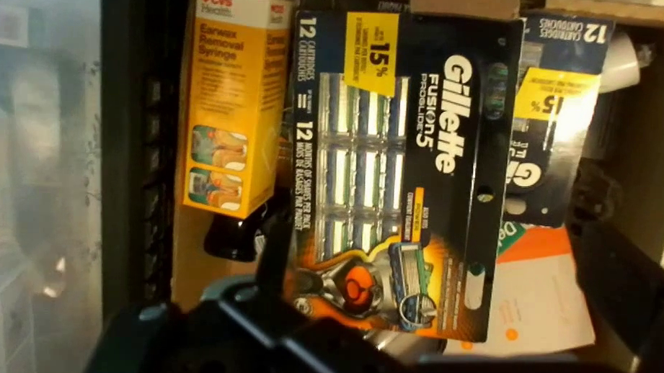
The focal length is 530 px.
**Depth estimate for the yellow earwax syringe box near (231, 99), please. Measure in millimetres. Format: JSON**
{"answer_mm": 302}

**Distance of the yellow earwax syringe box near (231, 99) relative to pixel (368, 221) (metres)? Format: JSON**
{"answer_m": 0.114}

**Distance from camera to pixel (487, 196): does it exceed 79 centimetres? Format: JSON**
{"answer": false}

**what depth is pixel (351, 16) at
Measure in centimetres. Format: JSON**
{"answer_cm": 30.4}

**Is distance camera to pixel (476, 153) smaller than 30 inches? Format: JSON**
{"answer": true}

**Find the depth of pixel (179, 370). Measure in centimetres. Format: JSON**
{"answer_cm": 11.1}

